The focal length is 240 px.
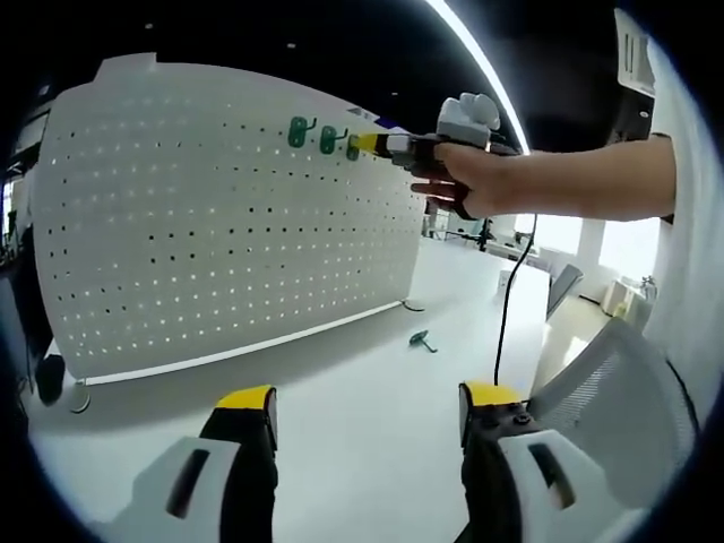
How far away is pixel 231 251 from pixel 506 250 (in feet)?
11.950

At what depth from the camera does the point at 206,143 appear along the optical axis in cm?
19.4

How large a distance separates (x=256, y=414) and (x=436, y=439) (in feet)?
0.737

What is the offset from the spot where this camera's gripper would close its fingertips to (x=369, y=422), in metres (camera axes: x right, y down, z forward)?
(0.007, 0.115, 0.112)

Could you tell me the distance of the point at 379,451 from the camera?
197mm

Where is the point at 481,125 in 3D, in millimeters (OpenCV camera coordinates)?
(137, -179, 218)

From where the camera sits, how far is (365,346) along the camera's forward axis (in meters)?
0.391

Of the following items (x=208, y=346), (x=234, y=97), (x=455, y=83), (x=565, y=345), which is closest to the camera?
(x=234, y=97)

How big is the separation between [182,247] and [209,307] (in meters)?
0.086

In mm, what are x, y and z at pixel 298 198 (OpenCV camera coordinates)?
(-93, -107, 309)

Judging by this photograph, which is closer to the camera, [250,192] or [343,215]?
[250,192]

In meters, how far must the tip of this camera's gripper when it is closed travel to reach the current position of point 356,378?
0.206

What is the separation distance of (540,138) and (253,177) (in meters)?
5.011

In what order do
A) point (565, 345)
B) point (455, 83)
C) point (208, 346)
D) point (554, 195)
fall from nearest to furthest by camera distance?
point (554, 195), point (208, 346), point (565, 345), point (455, 83)

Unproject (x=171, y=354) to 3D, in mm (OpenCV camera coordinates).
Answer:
(-258, 103, 227)

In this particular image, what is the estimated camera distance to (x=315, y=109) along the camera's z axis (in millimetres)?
271

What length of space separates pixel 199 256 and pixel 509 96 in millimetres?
3260

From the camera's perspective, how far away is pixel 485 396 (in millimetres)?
88

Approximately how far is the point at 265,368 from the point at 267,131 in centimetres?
31.3

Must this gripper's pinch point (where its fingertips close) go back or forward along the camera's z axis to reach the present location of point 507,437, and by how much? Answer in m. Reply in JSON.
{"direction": "back", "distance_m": 0.068}

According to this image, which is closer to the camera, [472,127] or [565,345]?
[472,127]

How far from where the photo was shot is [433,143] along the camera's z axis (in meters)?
0.244

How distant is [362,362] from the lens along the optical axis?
348mm

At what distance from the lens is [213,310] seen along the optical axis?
10.40 inches

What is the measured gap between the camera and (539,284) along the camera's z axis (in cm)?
104.2

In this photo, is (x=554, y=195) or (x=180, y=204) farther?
(x=180, y=204)

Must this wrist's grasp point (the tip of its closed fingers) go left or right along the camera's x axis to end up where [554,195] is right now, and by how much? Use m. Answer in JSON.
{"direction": "right", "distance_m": 0.181}
